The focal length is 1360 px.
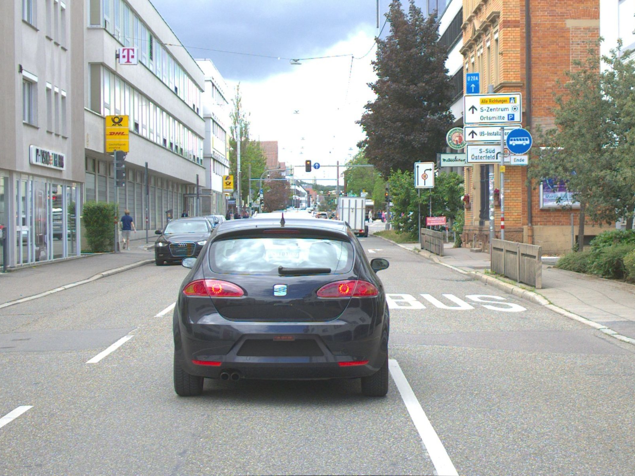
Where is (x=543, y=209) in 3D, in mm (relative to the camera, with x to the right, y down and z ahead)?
(6879, -853, 41277)

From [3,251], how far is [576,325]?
53.9 feet

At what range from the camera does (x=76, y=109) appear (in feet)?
142

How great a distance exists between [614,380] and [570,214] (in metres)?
29.2

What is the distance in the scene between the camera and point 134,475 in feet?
25.4

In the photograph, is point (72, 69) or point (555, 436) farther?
point (72, 69)

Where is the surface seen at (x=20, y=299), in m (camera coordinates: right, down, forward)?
(-5.34, 1.09, 24.49)

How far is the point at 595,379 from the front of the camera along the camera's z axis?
500 inches

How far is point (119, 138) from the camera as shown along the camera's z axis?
59.9 metres

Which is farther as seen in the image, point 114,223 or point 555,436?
point 114,223

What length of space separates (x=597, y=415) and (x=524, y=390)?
138 centimetres

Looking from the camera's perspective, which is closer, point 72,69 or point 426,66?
point 72,69

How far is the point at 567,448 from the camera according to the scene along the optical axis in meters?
8.83

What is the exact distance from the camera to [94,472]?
7845mm

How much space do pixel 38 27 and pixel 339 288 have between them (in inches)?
1137

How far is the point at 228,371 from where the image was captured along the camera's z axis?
10.1 meters

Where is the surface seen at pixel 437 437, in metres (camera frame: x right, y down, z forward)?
(0.81, 1.34, 9.19)

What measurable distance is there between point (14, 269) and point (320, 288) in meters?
24.2

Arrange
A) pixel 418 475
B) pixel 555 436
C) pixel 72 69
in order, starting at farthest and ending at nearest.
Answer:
pixel 72 69
pixel 555 436
pixel 418 475

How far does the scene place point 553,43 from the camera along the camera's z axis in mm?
41342

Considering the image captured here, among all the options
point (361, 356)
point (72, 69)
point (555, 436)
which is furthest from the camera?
point (72, 69)

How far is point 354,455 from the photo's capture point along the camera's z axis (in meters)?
8.45

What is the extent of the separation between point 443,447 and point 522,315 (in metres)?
11.8
